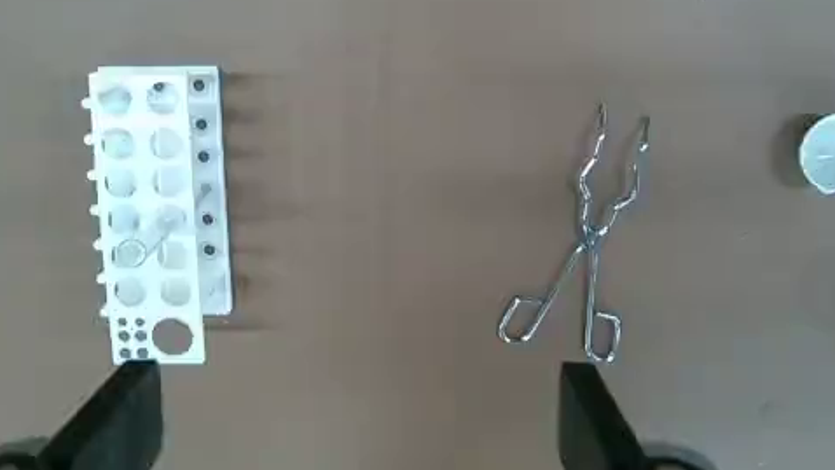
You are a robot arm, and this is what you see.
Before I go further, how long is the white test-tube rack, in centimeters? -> That's around 22.3 cm.
